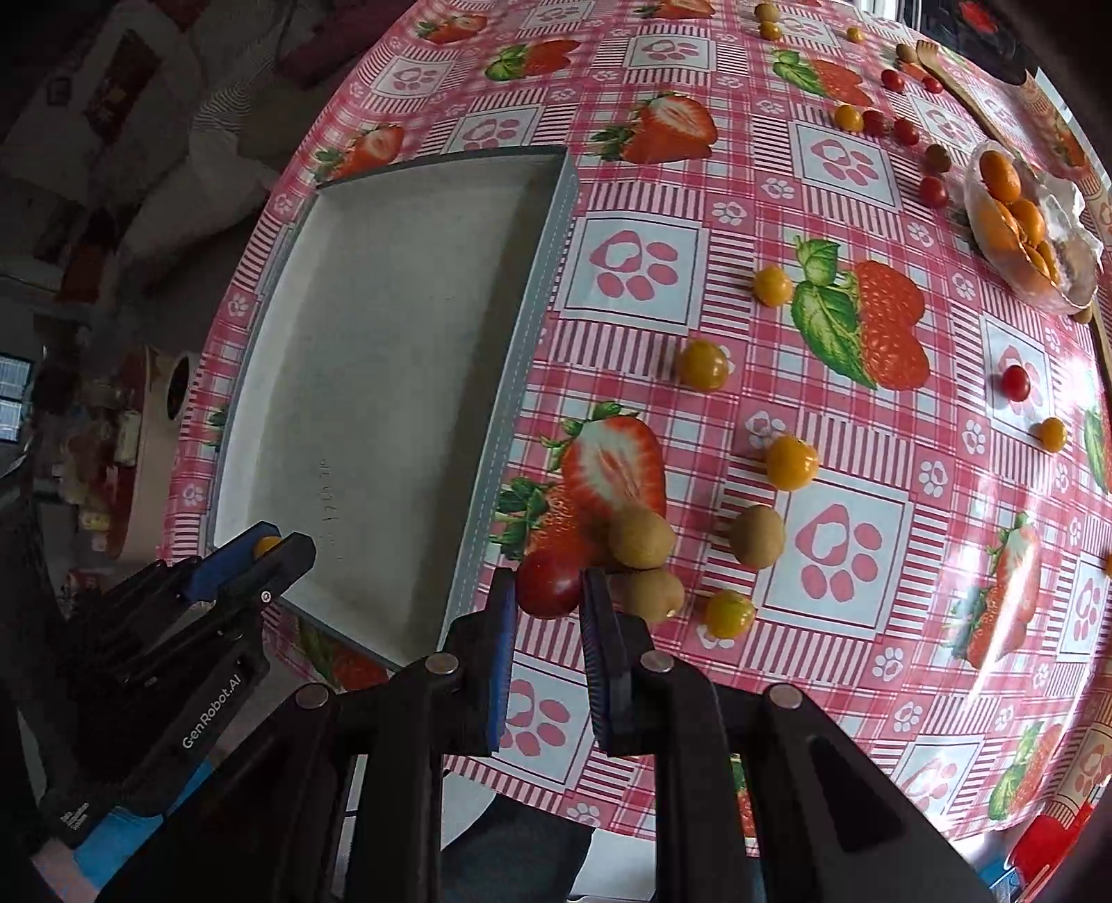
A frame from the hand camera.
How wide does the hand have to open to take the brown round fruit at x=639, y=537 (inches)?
1.1
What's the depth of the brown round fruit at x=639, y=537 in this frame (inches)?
6.6
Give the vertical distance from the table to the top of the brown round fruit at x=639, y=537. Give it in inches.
0.8
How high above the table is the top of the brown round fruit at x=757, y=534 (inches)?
0.9
